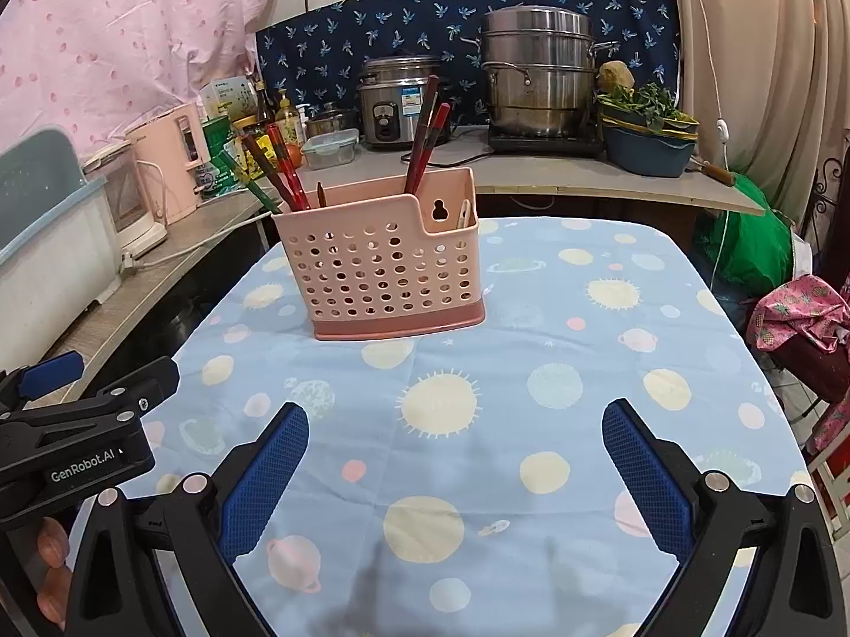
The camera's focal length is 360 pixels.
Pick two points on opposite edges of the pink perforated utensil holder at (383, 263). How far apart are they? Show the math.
Physical size ~ 15.9 cm
Edge pixels: (371, 180), (392, 337)
Size in pixels = sqrt((392 - 371)**2 + (337 - 180)**2) = 158 px
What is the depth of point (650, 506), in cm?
6.9
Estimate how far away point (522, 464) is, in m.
0.238
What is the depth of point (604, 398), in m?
0.275
